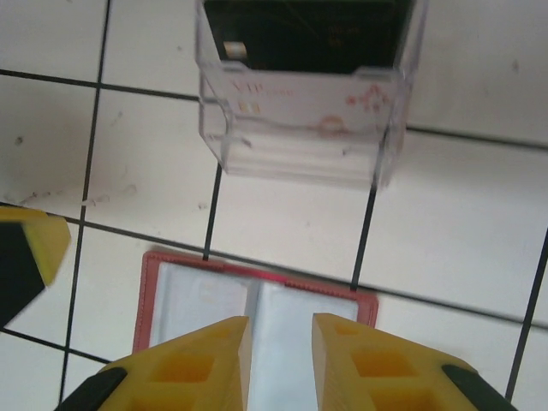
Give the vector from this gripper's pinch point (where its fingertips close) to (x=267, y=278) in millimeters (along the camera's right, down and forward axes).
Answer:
(-6, 11, 126)

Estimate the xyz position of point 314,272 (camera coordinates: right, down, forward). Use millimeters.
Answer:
(26, 41, 216)

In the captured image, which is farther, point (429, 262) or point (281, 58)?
point (429, 262)

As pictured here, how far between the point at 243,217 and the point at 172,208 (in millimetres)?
51

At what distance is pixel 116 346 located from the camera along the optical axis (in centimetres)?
24.9

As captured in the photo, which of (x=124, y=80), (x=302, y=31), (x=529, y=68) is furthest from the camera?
(x=124, y=80)

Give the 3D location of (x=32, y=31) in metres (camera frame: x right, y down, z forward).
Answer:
(-0.177, -0.131, 0.247)

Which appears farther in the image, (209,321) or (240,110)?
(209,321)

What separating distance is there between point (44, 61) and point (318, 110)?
211 mm

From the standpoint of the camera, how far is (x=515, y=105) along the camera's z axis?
188 millimetres

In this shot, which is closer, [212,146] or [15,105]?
[212,146]

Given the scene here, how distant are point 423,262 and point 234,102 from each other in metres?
0.145

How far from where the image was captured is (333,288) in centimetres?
21.1

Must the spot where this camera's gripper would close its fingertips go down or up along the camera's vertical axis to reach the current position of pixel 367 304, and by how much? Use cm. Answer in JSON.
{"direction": "down", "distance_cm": 2.4}

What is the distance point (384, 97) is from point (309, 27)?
0.155ft

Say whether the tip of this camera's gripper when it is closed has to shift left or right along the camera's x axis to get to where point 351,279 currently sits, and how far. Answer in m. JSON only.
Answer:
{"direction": "right", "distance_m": 0.047}

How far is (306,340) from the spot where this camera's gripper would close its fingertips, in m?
0.131

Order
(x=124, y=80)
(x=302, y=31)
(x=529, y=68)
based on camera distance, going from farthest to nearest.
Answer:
(x=124, y=80) → (x=529, y=68) → (x=302, y=31)

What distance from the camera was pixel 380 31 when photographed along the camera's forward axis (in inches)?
5.94

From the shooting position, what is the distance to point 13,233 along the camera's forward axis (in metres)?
0.150

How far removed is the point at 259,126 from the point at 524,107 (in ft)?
0.499

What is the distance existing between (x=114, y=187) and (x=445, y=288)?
9.06 inches

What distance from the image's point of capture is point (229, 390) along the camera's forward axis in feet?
0.199

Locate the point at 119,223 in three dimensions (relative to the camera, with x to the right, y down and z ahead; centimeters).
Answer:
(-11.1, 1.1, 24.2)

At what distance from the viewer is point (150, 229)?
238mm

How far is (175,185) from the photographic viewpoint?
23.2 cm

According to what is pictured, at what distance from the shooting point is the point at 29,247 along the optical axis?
0.516 feet
